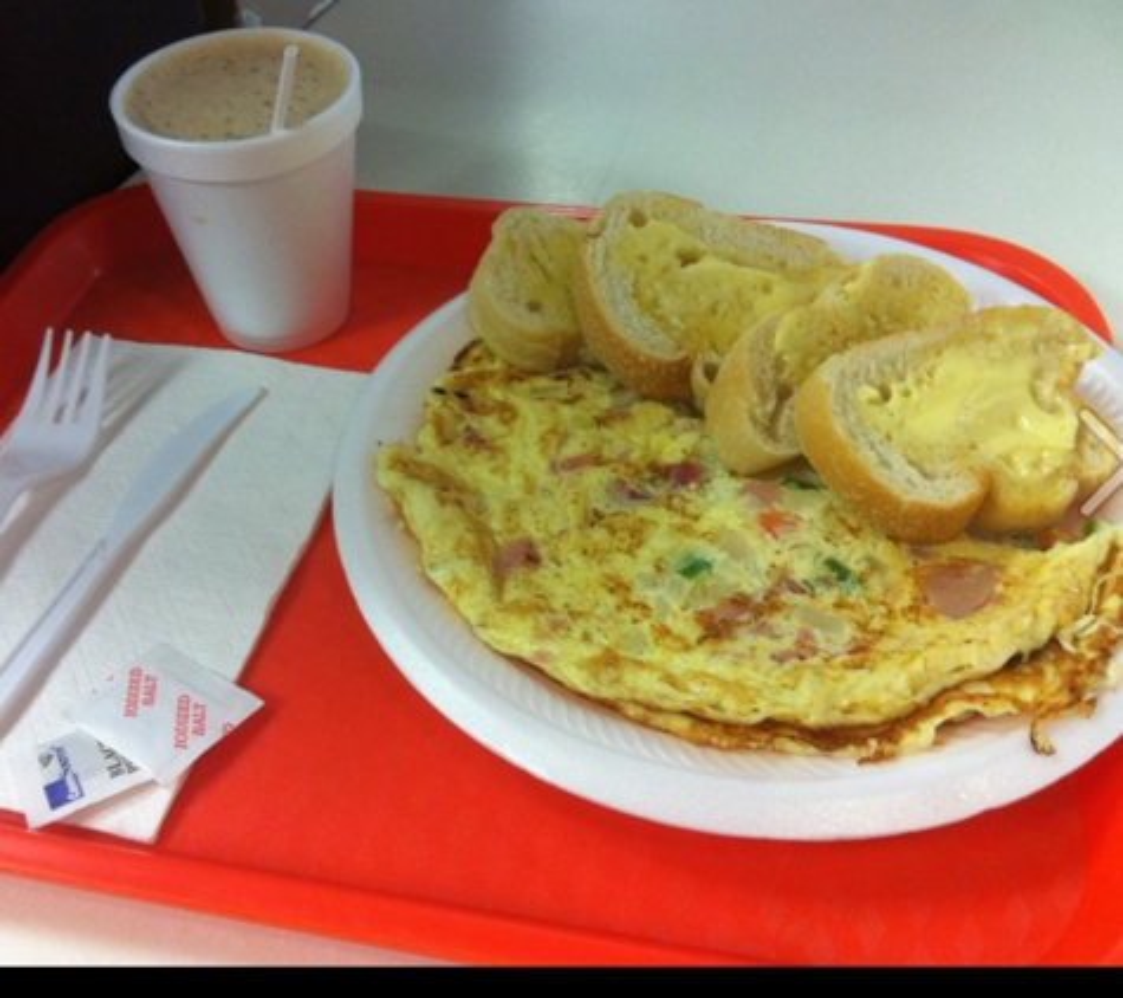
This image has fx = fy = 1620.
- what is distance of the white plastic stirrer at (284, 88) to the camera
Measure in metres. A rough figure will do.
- Approx. 0.54 metres.
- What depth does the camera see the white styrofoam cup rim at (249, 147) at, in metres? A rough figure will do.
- Approx. 0.54 metres.
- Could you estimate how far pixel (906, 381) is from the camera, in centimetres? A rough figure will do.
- Approx. 51 centimetres.
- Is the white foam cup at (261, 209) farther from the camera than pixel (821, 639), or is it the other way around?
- The white foam cup at (261, 209).
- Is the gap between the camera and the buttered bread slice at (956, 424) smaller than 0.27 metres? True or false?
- False.
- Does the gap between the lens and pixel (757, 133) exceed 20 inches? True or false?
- True.
